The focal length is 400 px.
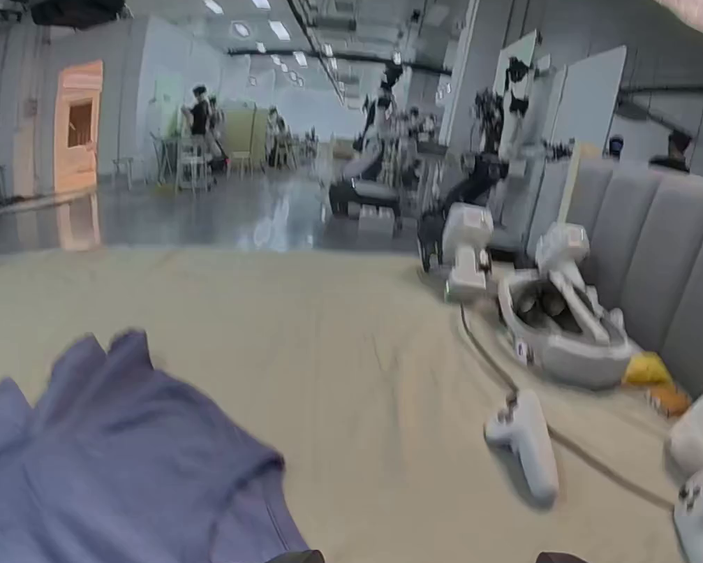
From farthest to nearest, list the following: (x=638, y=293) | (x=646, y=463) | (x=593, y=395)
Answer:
(x=638, y=293)
(x=593, y=395)
(x=646, y=463)

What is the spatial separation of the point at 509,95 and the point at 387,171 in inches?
77.11

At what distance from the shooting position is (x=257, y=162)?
6443 millimetres

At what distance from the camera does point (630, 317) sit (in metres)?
0.653

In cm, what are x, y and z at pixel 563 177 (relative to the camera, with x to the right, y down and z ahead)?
(155.6, -88.1, 272.1)

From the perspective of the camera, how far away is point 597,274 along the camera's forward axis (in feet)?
2.555

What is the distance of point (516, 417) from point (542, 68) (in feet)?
13.095

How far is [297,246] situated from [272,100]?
458.3cm

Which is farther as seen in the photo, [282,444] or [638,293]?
[638,293]

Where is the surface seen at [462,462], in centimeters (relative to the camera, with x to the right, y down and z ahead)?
(10.6, 17.5, 34.8)

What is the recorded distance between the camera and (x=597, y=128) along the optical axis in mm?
2212

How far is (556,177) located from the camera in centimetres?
284.8

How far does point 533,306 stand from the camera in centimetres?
68.7

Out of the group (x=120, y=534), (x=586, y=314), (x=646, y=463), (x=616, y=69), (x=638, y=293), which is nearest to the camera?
(x=120, y=534)

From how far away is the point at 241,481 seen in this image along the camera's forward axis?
12.22 inches

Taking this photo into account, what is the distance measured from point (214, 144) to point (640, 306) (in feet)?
21.630

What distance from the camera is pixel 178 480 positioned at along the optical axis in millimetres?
303

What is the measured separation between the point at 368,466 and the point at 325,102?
22.560ft

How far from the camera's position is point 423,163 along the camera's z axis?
400.2 cm

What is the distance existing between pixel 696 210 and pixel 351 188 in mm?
3525

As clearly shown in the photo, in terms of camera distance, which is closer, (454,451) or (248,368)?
(454,451)

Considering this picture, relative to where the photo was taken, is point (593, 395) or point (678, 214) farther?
point (678, 214)

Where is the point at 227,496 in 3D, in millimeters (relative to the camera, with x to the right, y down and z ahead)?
(-112, 172, 292)
